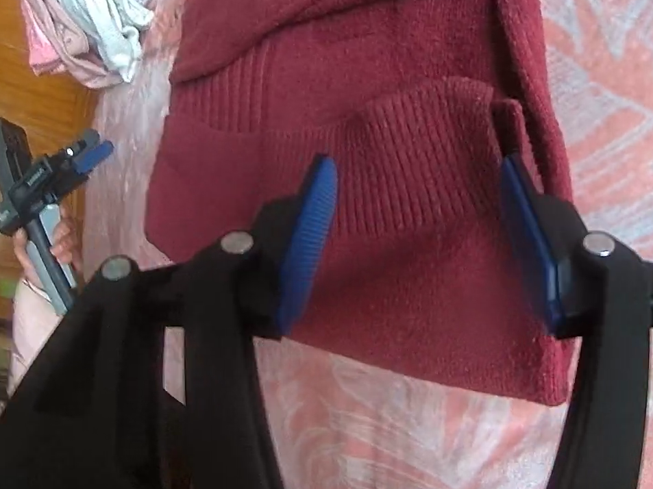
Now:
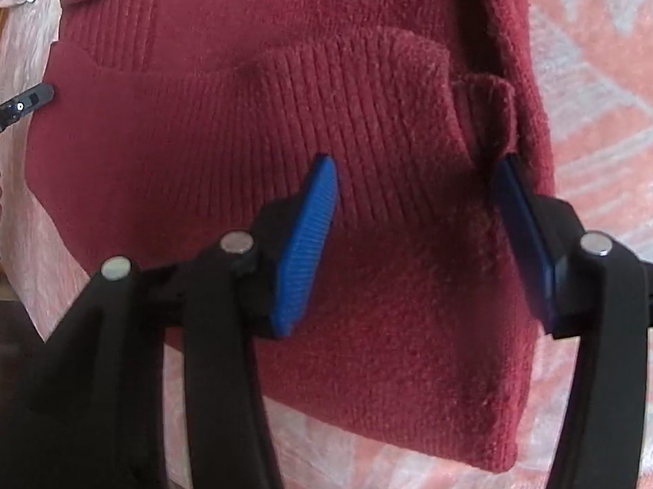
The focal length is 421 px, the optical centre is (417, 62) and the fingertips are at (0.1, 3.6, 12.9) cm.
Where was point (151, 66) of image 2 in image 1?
[268, 126]
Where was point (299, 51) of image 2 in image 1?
[390, 101]
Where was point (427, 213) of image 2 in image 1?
[488, 205]
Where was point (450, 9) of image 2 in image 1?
[492, 57]
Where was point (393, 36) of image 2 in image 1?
[454, 82]
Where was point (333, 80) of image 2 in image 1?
[417, 118]
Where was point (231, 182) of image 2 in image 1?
[349, 202]
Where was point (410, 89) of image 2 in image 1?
[467, 116]
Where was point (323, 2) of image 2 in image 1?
[403, 64]
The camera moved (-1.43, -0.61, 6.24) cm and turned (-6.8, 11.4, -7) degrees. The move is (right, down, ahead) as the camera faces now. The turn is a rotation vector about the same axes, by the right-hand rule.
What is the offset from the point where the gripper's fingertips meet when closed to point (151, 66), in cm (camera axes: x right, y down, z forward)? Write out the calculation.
In image 1: (268, 126)
Lens distortion: too large to triangulate
Estimated depth ~ 22.2 cm
Right of the camera ~ -16.4 cm
Down from the camera ~ 0.2 cm
Offset = (right, down, depth) - fingertips = (-16.4, 0.2, 22.2) - (0.1, 3.6, 12.9) = (-16.5, -3.4, 9.3) cm
Would closing now pinch that exact spot? no
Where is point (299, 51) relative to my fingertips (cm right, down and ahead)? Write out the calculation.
In image 1: (390, 101)
Lens distortion: small
With the camera's turn undone = (390, 101) rotated by (6.8, -11.4, 7) degrees = (302, 42)
Disparity in y = 42 - 51 = -9 px, too small to triangulate
Estimated depth ~ 16.0 cm
Right of the camera = (x - centre x) * depth / focal length = (299 - 417) * 16.0 / 421 = -4.5 cm
Down from the camera = (y - centre y) * depth / focal length = (51 - 62) * 16.0 / 421 = -0.4 cm
Offset = (right, down, depth) - fingertips = (-4.5, -0.4, 16.0) - (0.1, 3.6, 12.9) = (-4.6, -4.0, 3.1) cm
Would closing now pinch that exact spot? no
